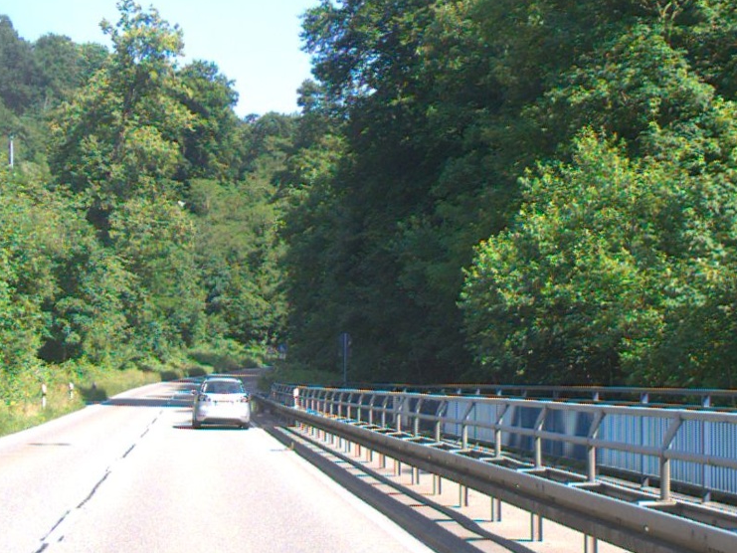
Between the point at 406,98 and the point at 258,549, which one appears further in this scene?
the point at 406,98

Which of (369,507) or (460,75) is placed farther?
(460,75)

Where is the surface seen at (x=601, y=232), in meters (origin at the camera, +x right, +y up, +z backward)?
(5.25, 0.95, -37.14)

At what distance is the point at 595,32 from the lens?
45548 mm

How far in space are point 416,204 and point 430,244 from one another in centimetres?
1403

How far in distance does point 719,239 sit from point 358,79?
154 ft

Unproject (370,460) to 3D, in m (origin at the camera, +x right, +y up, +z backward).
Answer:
(0.03, -3.11, -28.52)

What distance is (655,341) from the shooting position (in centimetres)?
3533

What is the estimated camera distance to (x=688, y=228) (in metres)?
31.9

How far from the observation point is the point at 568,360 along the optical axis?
46139 millimetres

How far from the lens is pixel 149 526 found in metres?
16.6

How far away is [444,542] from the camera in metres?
14.9

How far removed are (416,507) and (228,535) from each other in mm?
3268

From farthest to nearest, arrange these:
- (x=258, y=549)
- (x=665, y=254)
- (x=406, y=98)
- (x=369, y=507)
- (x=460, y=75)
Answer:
(x=406, y=98) > (x=460, y=75) > (x=665, y=254) > (x=369, y=507) > (x=258, y=549)

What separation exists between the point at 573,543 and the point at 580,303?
2427 centimetres

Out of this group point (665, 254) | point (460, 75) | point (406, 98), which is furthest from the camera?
point (406, 98)

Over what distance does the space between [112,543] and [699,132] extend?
31196mm

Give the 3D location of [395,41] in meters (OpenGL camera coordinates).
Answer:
(1.15, 10.17, -74.23)

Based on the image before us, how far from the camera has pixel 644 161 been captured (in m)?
43.4

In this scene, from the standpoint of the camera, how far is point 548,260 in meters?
37.5

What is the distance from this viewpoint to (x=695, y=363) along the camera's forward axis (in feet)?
112

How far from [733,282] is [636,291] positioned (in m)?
4.46
